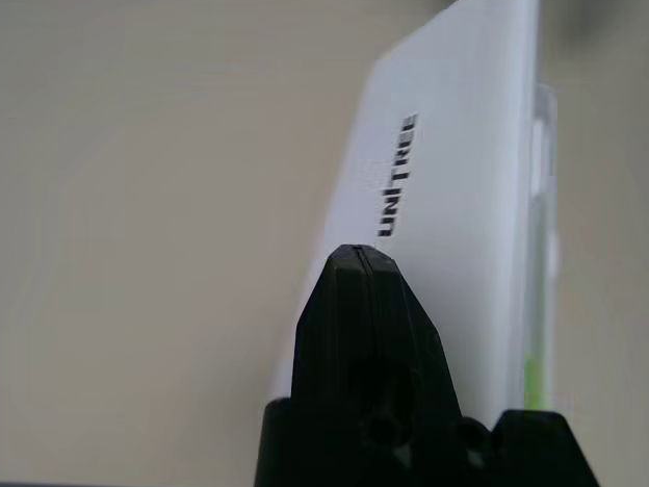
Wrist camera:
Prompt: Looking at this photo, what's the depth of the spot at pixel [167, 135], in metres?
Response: The camera is 0.187 m from the spot at pixel [167, 135].

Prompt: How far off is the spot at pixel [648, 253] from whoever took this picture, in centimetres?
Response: It's 15.6 cm away.

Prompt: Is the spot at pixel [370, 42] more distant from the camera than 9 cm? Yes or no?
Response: Yes.

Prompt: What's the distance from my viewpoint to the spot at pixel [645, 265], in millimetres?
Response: I'd estimate 154 mm.

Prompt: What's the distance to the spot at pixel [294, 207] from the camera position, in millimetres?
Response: About 173 mm from the camera.

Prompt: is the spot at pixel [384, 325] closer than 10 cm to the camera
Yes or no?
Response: Yes.

